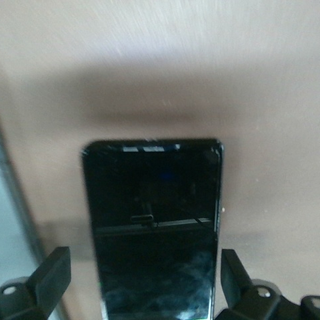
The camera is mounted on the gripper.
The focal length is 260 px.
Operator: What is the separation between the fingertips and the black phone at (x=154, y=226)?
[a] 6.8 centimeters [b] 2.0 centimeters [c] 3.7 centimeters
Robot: c
